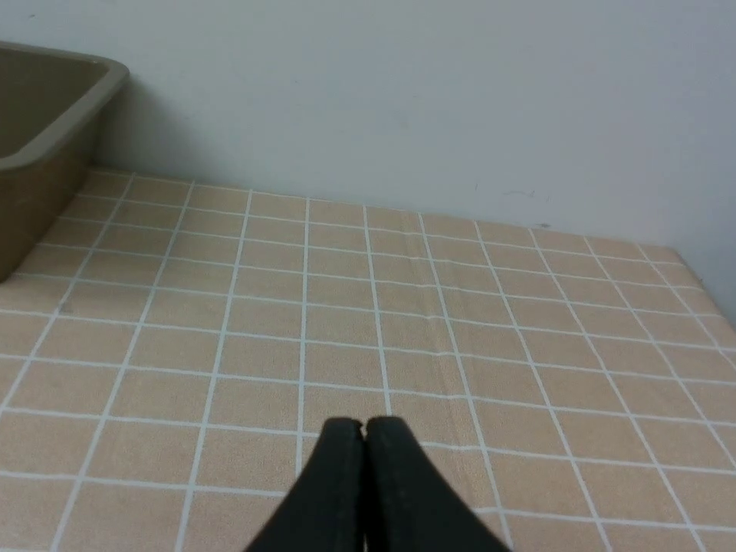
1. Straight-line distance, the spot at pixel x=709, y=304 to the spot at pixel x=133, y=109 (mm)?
484 mm
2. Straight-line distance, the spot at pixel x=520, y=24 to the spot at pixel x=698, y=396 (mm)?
295 mm
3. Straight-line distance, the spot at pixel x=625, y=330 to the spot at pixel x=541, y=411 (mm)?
131 mm
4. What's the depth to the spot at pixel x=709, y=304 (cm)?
55.5 cm
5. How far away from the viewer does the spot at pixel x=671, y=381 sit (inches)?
17.8 in
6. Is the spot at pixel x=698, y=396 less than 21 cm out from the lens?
no
